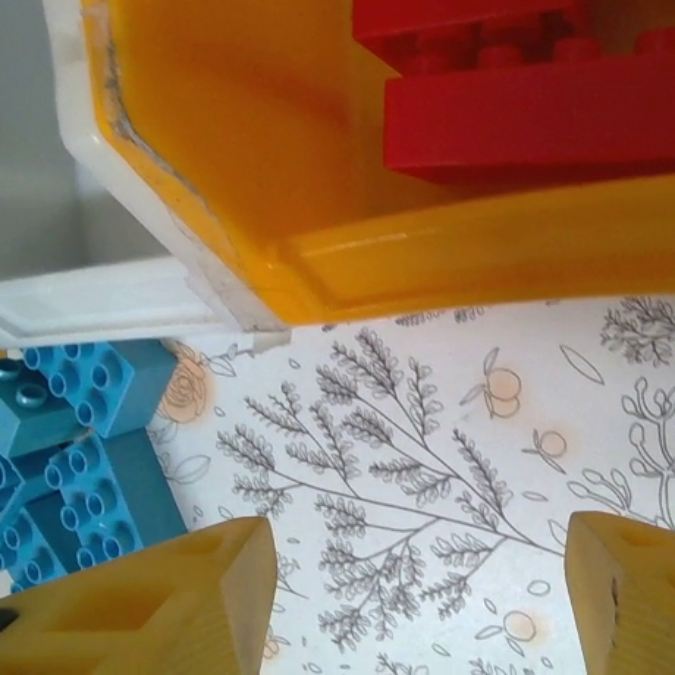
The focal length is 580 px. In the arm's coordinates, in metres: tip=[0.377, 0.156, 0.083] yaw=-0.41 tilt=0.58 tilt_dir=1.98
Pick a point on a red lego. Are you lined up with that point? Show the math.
Red lego: at (583, 116)
Going straight down, the gripper lands at: (527, 438)
Offset right in the picture ≈ 0.021 m
Offset up in the picture ≈ 0.073 m
Picture right, in the arm's axes = (cos(yaw), sin(yaw)) = (cos(-0.41), sin(-0.41)) = (0.917, -0.399)
Picture up, in the arm's axes = (-sin(yaw), cos(yaw)) = (0.399, 0.917)
Move = offset right · picture right + offset up · picture up = 0.021 · (0.917, -0.399) + 0.073 · (0.399, 0.917) = (0.048, 0.059) m
Target = tip + move = (0.377, 0.156) + (0.048, 0.059) = (0.425, 0.215) m
Length of the move = √(0.048² + 0.059²) = 0.076 m
Lined up (within 0.02 m)? 0.076 ≥ 0.02, so no
